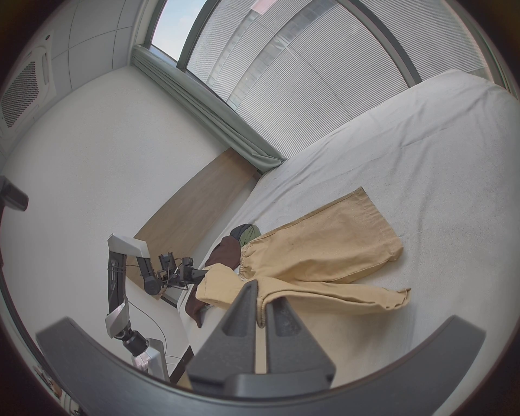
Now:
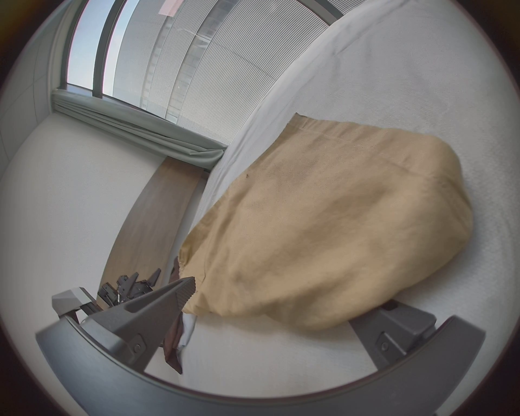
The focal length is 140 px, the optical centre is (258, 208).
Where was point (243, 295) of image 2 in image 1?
[319, 270]
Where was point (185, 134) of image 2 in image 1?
[254, 136]
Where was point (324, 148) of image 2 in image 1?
[369, 223]
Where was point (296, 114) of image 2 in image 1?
[361, 187]
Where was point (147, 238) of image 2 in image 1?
[194, 211]
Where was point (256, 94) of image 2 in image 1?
[326, 125]
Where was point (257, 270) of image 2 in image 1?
[330, 261]
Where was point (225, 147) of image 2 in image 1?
[284, 159]
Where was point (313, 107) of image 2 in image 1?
[372, 188]
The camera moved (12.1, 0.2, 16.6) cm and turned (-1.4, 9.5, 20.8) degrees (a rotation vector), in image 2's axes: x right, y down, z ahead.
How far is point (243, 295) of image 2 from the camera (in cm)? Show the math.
In image 1: (319, 270)
Lens distortion: too large to triangulate
Depth by eye ≈ 10.2 cm
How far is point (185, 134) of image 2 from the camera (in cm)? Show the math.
In image 1: (254, 136)
Lens distortion: too large to triangulate
Depth by eye ≈ 100.5 cm
